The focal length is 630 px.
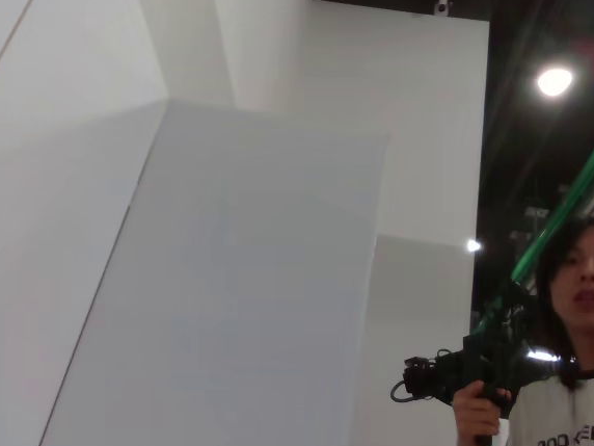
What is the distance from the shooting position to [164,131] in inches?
41.12

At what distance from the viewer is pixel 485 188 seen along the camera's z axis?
189.13 inches

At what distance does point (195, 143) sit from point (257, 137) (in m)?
0.10

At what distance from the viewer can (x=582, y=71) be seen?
3625mm

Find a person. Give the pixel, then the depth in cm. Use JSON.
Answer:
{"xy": [585, 396], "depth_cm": 101.7}

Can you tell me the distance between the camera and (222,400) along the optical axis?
2.774ft

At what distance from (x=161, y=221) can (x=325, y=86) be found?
5.149 feet

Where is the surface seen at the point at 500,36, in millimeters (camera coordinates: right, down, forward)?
(1158, -1062, 3654)

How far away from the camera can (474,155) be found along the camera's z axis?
2312mm

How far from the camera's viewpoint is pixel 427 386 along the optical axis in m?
1.03

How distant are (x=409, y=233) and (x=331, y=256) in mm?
1240

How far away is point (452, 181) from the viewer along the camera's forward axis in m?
2.26

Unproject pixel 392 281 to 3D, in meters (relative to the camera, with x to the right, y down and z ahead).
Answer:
(0.312, 0.192, 2.075)

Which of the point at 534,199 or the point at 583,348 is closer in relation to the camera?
the point at 583,348

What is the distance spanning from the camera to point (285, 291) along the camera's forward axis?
3.040 feet

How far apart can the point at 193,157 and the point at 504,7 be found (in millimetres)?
2968

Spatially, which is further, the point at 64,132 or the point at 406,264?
the point at 406,264

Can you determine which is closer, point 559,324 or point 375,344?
point 559,324
